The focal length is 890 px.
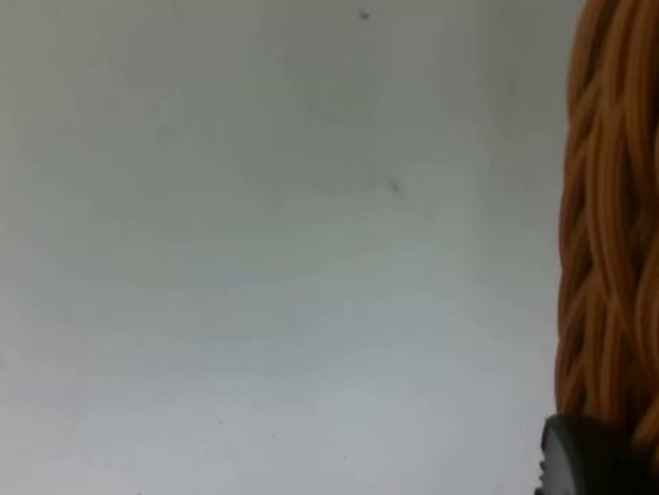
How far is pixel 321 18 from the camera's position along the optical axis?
0.30 m

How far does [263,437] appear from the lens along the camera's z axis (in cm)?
30.8

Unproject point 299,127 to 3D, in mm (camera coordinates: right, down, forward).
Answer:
(-10, -41, 299)

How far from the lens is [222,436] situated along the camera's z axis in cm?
30.1

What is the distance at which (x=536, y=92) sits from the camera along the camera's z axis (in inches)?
13.29

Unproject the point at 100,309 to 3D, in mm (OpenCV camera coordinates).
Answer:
(-72, 20, 279)

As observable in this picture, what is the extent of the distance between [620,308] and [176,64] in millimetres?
206

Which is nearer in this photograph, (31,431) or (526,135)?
(31,431)

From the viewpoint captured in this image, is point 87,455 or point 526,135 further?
point 526,135

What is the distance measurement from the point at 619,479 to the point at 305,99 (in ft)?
0.71

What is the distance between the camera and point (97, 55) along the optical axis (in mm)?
269

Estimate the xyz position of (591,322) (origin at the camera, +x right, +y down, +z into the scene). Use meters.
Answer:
(0.031, 0.009, 0.108)

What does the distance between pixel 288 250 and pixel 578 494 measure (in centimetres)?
21.0

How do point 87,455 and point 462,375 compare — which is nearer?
point 87,455

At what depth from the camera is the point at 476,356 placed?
341 millimetres

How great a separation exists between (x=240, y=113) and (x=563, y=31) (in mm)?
132

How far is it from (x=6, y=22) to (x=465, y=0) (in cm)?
15.8

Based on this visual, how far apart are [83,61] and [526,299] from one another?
186 mm

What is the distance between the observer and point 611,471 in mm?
102

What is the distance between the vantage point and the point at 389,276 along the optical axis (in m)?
0.32

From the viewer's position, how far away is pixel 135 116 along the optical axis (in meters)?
0.28
